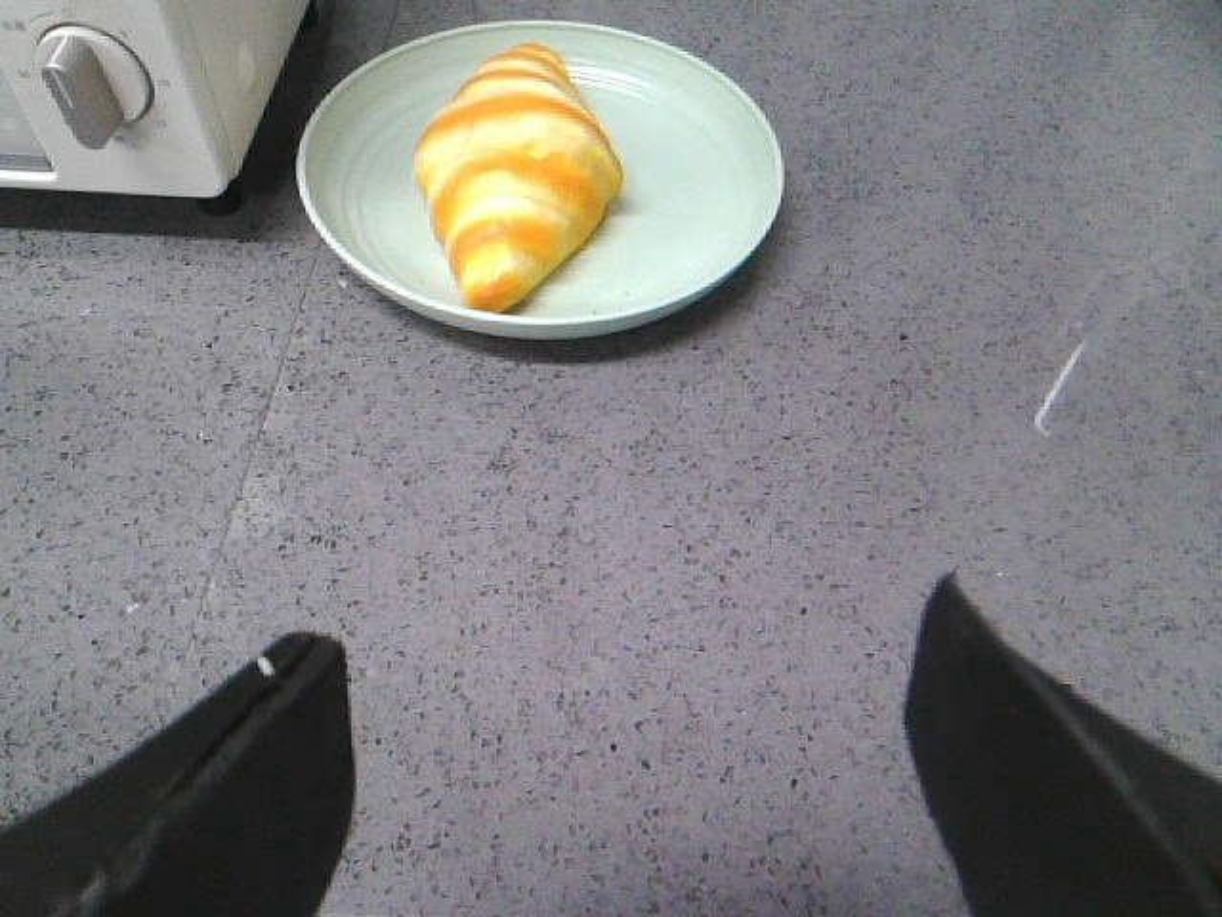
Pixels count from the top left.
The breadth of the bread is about 76 mm.
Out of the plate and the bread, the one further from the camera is the plate.
